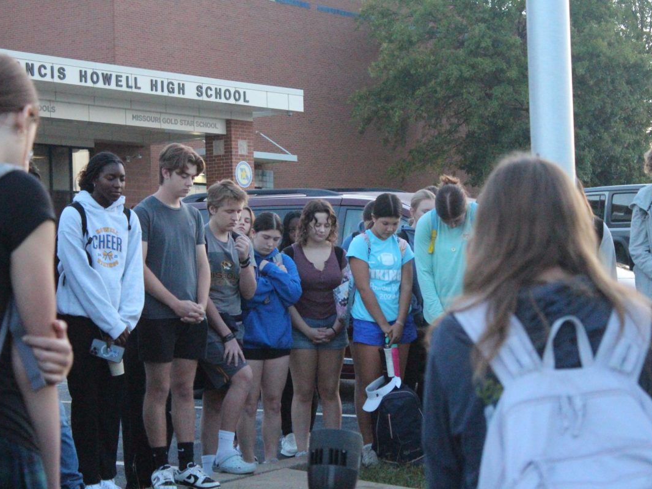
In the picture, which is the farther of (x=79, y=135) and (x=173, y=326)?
(x=79, y=135)

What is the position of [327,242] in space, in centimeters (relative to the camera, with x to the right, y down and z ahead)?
(1, -2, 684)

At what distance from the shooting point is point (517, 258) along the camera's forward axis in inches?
83.3

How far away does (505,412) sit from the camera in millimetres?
1957

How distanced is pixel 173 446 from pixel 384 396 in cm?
237

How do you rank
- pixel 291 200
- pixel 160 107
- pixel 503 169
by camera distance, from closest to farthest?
1. pixel 503 169
2. pixel 291 200
3. pixel 160 107

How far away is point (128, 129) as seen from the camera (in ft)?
66.8

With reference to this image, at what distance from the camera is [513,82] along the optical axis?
99.0 ft

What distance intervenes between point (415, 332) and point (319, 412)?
107 inches

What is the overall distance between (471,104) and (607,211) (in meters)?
14.7

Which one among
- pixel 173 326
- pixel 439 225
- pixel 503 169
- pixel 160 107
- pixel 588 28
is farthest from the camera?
pixel 588 28

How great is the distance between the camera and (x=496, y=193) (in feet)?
7.15

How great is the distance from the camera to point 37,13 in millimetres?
28030

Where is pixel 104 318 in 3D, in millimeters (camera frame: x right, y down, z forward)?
(-1232, 412, 4917)

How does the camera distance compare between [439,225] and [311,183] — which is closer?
[439,225]

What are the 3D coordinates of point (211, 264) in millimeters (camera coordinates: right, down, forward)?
(-794, 142, 6165)

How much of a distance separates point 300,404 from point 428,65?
25418 mm

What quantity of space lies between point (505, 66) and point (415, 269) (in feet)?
78.0

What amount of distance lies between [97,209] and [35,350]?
3.03 m

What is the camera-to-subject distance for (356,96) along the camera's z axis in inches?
1293

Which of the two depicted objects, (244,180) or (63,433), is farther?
(244,180)

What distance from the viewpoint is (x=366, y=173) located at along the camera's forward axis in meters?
35.0

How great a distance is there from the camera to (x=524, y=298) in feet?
6.76
